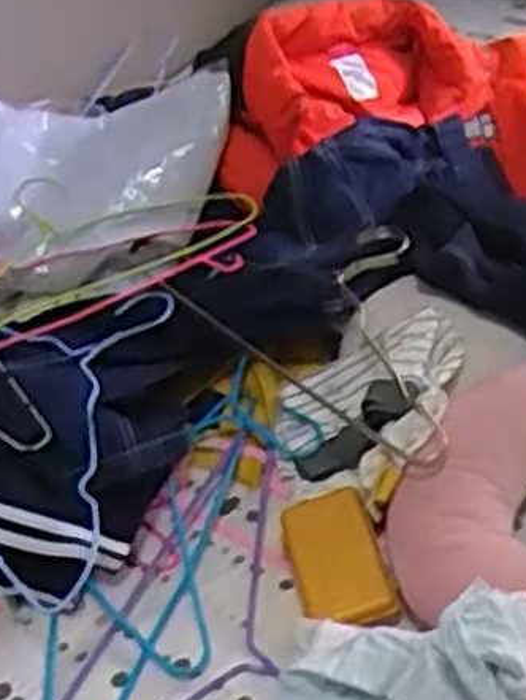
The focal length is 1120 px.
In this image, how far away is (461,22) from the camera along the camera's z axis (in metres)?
1.751

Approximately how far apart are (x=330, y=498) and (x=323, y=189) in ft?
1.108

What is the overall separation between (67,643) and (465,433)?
0.373 meters

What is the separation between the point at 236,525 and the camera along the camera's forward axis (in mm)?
1025

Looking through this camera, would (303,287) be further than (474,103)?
No

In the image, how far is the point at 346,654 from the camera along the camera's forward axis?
2.685ft

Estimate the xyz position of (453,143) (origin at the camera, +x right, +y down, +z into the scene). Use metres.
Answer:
(0.219, -0.237, 1.277)

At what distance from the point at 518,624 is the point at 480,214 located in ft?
1.526

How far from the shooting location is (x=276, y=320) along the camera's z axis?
109.5 centimetres

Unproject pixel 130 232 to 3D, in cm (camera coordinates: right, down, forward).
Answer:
(-13.5, -12.1, 114.7)

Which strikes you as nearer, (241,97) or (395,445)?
(395,445)

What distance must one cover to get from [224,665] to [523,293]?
41.4 cm

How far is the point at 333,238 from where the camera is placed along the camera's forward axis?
3.738ft

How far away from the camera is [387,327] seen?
102.1cm

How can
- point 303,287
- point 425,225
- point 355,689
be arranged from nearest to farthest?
point 355,689 → point 303,287 → point 425,225

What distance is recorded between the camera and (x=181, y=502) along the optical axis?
104.8 centimetres

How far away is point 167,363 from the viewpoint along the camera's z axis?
3.507ft

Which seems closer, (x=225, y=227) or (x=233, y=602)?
(x=233, y=602)

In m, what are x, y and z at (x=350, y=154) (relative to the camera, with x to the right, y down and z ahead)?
(0.092, -0.205, 1.169)

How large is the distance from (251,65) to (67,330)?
351 millimetres

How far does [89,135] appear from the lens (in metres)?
1.314

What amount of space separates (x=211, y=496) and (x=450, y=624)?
345 mm

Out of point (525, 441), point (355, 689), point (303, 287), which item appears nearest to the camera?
point (355, 689)
